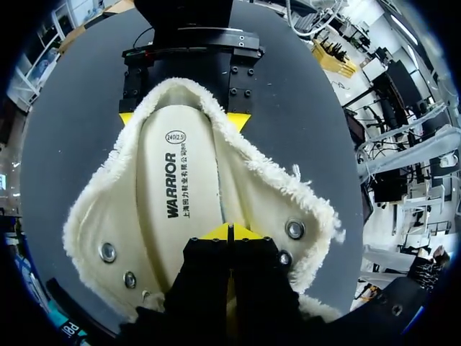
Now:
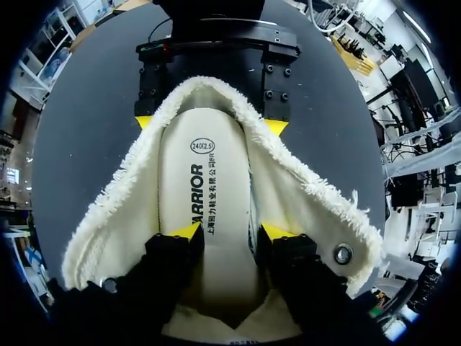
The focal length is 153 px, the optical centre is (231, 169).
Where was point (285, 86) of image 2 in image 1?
[249, 84]
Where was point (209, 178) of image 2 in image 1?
[181, 164]
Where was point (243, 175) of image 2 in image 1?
[211, 160]
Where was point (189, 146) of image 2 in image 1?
[164, 137]
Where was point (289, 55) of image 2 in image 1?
[251, 57]
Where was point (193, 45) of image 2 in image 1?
[171, 50]
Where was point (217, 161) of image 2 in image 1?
[188, 149]
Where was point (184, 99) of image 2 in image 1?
[160, 97]
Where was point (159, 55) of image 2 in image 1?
[142, 60]
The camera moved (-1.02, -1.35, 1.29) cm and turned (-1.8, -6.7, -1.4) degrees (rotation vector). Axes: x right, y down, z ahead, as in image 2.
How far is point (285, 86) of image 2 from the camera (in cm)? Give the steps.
In image 1: (249, 84)
Lens distortion: too large to triangulate
Estimated depth ~ 9.7 cm
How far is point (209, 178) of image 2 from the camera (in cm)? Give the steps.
In image 1: (181, 164)
Lens distortion: small
With the camera's turn undone = (181, 164) rotated by (1.8, 6.7, 1.4) degrees = (200, 158)
Disparity in y = 158 - 178 = -20 px
Pixels from centre = 158 - 169 = -11 px
Depth = (focal length * move down - pixels from centre * move ahead) / disparity = (153 * (-1.35) - (-11) * 1.29) / (-20) = (-206.55 - (-14.19)) / (-20) = -192.36 / (-20) = 9.6 cm
